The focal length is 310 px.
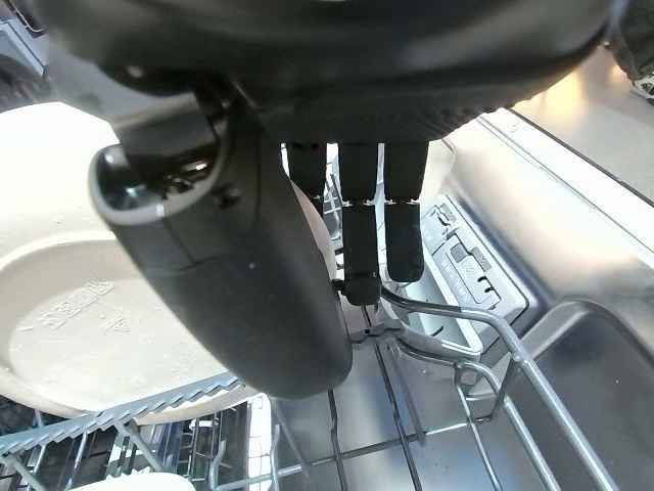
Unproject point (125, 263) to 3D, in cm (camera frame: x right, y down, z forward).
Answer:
(-8.0, 0.3, 12.3)

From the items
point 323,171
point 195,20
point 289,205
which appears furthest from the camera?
point 323,171

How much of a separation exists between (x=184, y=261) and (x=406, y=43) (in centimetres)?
4.9

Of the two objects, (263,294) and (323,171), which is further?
(323,171)

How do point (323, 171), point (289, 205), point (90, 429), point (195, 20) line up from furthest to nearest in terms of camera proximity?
point (90, 429)
point (323, 171)
point (289, 205)
point (195, 20)

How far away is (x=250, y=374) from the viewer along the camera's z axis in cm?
8.2

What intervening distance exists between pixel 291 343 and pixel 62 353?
167 mm

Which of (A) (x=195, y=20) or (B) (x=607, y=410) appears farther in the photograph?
(B) (x=607, y=410)

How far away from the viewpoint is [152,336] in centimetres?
17.4

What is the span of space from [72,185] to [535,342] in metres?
0.276

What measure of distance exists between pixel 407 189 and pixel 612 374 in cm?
17.7

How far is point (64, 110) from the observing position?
0.333ft

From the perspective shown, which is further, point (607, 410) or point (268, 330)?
point (607, 410)

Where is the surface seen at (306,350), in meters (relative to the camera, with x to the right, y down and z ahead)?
(-0.005, 0.024, 0.079)

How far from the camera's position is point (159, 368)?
7.37 inches

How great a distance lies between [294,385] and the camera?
88mm

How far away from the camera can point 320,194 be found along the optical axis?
0.483ft

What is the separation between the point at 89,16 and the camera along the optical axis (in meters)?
0.038

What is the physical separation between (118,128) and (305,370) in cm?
6.8

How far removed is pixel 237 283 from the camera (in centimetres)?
6.0

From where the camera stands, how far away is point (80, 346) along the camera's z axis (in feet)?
0.549

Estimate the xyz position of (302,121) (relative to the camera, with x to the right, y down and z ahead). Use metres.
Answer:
(-0.005, -0.027, 0.062)

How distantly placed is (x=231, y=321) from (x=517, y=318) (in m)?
0.233
